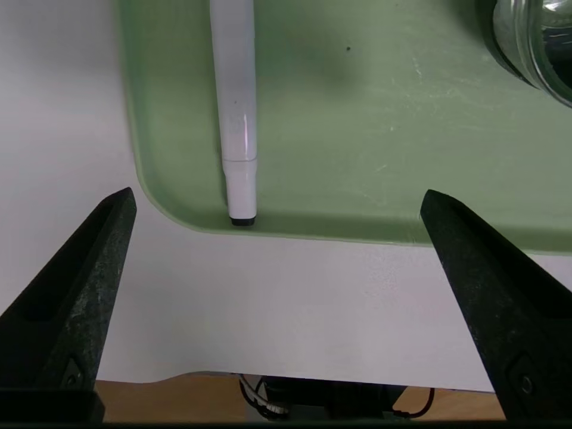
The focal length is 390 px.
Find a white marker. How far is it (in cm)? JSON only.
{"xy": [233, 31], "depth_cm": 14.0}
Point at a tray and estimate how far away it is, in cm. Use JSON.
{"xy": [397, 117], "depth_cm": 16.4}
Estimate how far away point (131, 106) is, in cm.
16.9
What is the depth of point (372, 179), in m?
0.181
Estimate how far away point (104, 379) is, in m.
0.301
